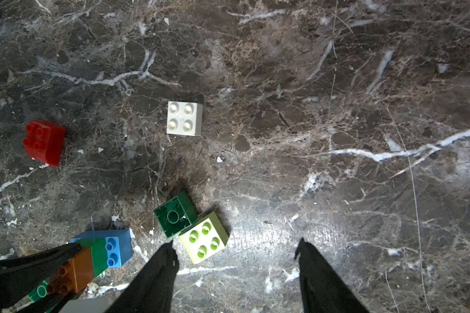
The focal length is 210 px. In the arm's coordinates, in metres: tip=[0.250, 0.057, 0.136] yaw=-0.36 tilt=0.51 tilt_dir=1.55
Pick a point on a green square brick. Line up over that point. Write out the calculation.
Green square brick: at (175, 213)
Spot straight below the gripper: (257, 185)
Offset right in the picture ≈ -0.086 m
Offset up in the picture ≈ -0.029 m
Picture right, in the arm's axes = (cos(yaw), sin(yaw)) = (cos(-0.36), sin(-0.36)) = (0.936, -0.352)
Picture up, in the arm's axes = (-sin(yaw), cos(yaw)) = (0.352, 0.936)
Move = offset right × picture right + offset up × picture up = -0.086 × (0.936, -0.352) + (-0.029) × (0.352, 0.936) = (-0.091, 0.003) m
Target = tip + move = (0.250, 0.057) + (-0.091, 0.003) = (0.159, 0.060) m
Length of the move = √((-0.091)² + 0.003²) = 0.091 m
Lined up before the move (within 0.02 m)? 0.091 ≥ 0.02, so no
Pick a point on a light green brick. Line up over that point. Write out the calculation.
Light green brick: at (204, 239)
Spot straight below the gripper: (257, 185)
Offset right in the picture ≈ -0.052 m
Offset up in the picture ≈ -0.049 m
Picture right, in the arm's axes = (cos(yaw), sin(yaw)) = (cos(-0.36), sin(-0.36)) = (0.936, -0.352)
Picture up, in the arm's axes = (-sin(yaw), cos(yaw)) = (0.352, 0.936)
Move = offset right × picture right + offset up × picture up = -0.052 × (0.936, -0.352) + (-0.049) × (0.352, 0.936) = (-0.066, -0.028) m
Target = tip + move = (0.250, 0.057) + (-0.066, -0.028) = (0.184, 0.029) m
Length of the move = √((-0.066)² + (-0.028)²) = 0.072 m
Lined up before the move (within 0.02 m)? 0.072 ≥ 0.02, so no
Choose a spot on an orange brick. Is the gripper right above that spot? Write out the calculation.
Orange brick: at (73, 274)
Spot straight below the gripper: (257, 185)
Offset right in the picture ≈ -0.168 m
Offset up in the picture ≈ -0.074 m
Picture right, in the arm's axes = (cos(yaw), sin(yaw)) = (cos(-0.36), sin(-0.36)) = (0.936, -0.352)
Picture up, in the arm's axes = (-sin(yaw), cos(yaw)) = (0.352, 0.936)
Move = offset right × picture right + offset up × picture up = -0.168 × (0.936, -0.352) + (-0.074) × (0.352, 0.936) = (-0.183, -0.010) m
Target = tip + move = (0.250, 0.057) + (-0.183, -0.010) = (0.067, 0.047) m
Length of the move = √((-0.183)² + (-0.010)²) = 0.183 m
Lined up (within 0.02 m)? 0.183 ≥ 0.02, so no
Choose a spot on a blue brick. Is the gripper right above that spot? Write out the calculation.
Blue brick: at (119, 251)
Spot straight below the gripper: (257, 185)
Offset right in the picture ≈ -0.151 m
Offset up in the picture ≈ -0.071 m
Picture right, in the arm's axes = (cos(yaw), sin(yaw)) = (cos(-0.36), sin(-0.36)) = (0.936, -0.352)
Picture up, in the arm's axes = (-sin(yaw), cos(yaw)) = (0.352, 0.936)
Move = offset right × picture right + offset up × picture up = -0.151 × (0.936, -0.352) + (-0.071) × (0.352, 0.936) = (-0.166, -0.013) m
Target = tip + move = (0.250, 0.057) + (-0.166, -0.013) = (0.084, 0.044) m
Length of the move = √((-0.166)² + (-0.013)²) = 0.167 m
Lined up (within 0.02 m)? 0.167 ≥ 0.02, so no
